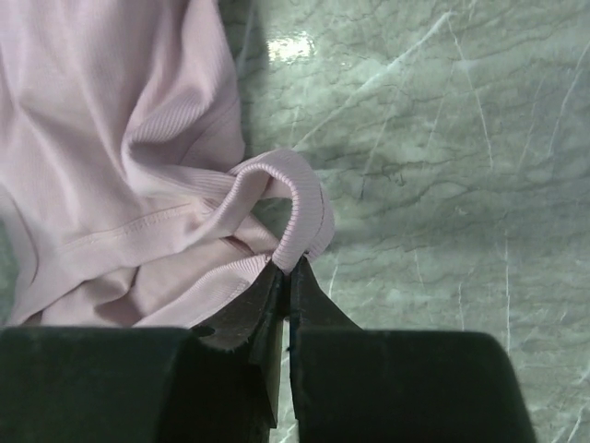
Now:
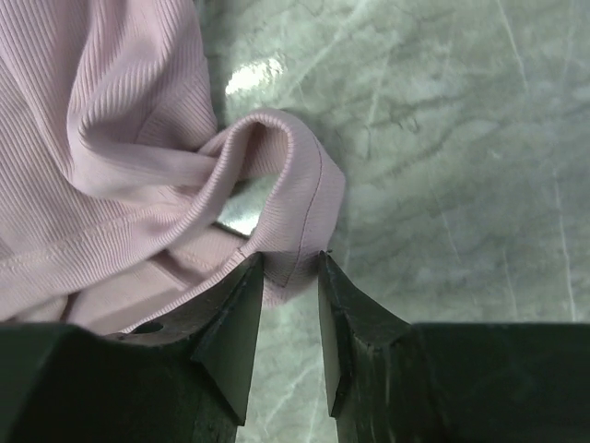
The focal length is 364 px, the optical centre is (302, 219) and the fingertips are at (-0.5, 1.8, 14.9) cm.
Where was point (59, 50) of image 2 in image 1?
[126, 87]
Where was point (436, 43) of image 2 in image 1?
[425, 120]
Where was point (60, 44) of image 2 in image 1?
[127, 83]
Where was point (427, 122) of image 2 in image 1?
[410, 179]
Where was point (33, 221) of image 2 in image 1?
[105, 208]
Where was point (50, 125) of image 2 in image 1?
[111, 141]
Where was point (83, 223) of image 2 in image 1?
[144, 212]
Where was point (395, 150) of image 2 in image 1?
[383, 197]
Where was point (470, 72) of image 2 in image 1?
[449, 146]
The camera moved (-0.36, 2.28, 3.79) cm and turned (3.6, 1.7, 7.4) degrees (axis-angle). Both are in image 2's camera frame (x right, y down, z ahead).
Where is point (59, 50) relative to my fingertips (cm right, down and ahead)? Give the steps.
Same point in image 1: (126, 87)
Lens distortion: small
Without the rotation = (126, 87) rotated by (-3.6, -1.7, -7.4) degrees = (102, 135)
Parallax in y = 135 - 50 = 85 px
Pixels from centre = 135 - 219 = -84 px
Depth = (focal length * move down - pixels from centre * move ahead) / parallax = (364 * 2.28 - (-84) * 3.79) / 85 = (829.92 - (-318.36)) / 85 = 1148.28 / 85 = 13.5 cm
Right of the camera: about -9.2 cm
Down from the camera: about -6.4 cm
Offset = (right, down, depth) - fingertips = (-9.2, -6.4, 13.5) - (-0.5, 1.8, 14.9) = (-8.7, -8.2, -1.4) cm
Is that point where the fingertips would close? no
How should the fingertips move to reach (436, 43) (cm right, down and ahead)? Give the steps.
Same point in image 1: (425, 120)
Lens distortion: small
Without the rotation = (425, 120) rotated by (-3.6, -1.7, -7.4) degrees = (399, 131)
Parallax in y = 131 - 43 = 88 px
Pixels from centre = 131 - 219 = -88 px
Depth = (focal length * move down - pixels from centre * move ahead) / parallax = (364 * 2.28 - (-88) * 3.79) / 88 = (829.92 - (-333.52)) / 88 = 1163.44 / 88 = 13.2 cm
Right of the camera = (x - centre x) * depth / focal length = (436 - 302) * 13.2 / 364 = 4.9 cm
Down from the camera = (y - centre y) * depth / focal length = (43 - 219) * 13.2 / 364 = -6.4 cm
Offset = (right, down, depth) - fingertips = (4.9, -6.4, 13.2) - (-0.5, 1.8, 14.9) = (5.4, -8.2, -1.7) cm
Is that point where the fingertips would close? no
